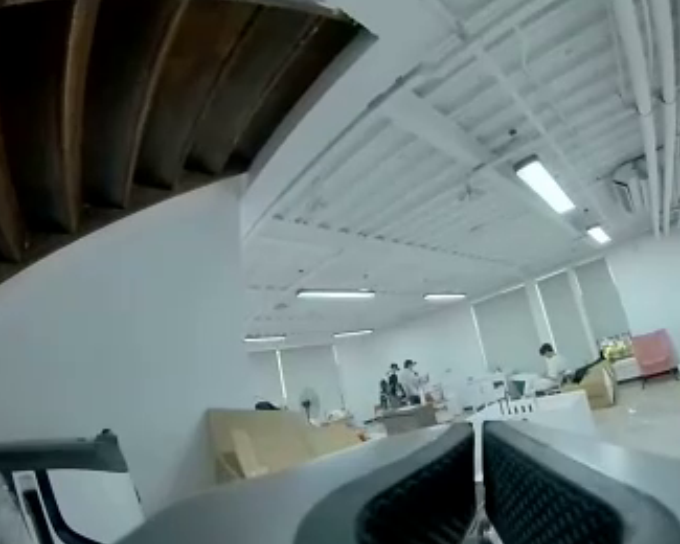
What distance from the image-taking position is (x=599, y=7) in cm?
92.0

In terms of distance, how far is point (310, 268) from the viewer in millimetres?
4030

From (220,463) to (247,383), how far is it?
1.846 feet

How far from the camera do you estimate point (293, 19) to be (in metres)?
1.043

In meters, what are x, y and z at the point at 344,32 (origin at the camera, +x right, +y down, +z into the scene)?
(-0.055, -1.034, 1.234)

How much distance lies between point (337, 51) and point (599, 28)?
1377 mm

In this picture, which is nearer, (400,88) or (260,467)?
(260,467)

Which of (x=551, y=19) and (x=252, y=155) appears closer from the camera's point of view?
(x=551, y=19)

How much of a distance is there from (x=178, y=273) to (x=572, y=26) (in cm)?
241.8

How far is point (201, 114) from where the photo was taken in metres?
1.271

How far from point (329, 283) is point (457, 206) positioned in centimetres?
227.9

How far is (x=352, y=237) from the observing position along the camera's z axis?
3387mm

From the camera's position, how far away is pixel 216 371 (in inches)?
67.98

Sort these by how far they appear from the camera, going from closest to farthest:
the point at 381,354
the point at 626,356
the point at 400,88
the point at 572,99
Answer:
the point at 400,88
the point at 572,99
the point at 626,356
the point at 381,354

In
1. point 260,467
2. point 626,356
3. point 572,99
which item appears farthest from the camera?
point 626,356

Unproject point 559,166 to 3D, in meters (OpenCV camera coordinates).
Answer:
(1.882, -0.990, 2.256)

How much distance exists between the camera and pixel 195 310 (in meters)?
1.750

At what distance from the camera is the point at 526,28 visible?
115.3 cm

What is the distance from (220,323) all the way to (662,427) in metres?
4.162

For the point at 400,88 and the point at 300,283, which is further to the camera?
the point at 300,283

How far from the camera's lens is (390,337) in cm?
598.9

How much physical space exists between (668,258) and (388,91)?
4.816 metres

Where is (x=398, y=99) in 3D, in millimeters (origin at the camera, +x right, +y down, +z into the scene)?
(252, -895, 1516)
